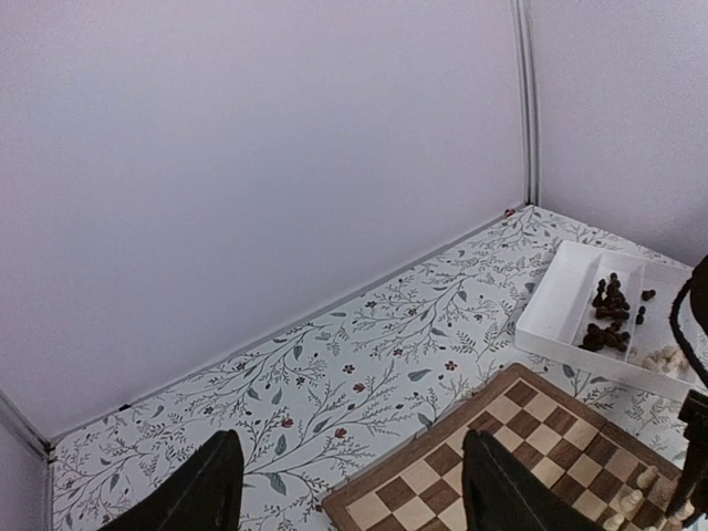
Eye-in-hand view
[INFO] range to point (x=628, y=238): 26 in
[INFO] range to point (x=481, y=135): 29 in
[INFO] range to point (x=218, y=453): 3 in
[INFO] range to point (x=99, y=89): 15 in
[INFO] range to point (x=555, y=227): 29 in
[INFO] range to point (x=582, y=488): 11 in
